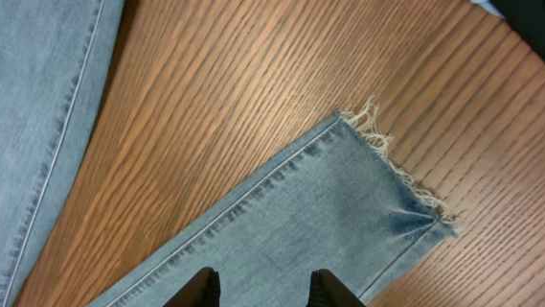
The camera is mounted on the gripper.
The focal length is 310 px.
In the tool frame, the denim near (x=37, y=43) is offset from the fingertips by 8.0 in left, 2.4 in up and 8.8 in forward.
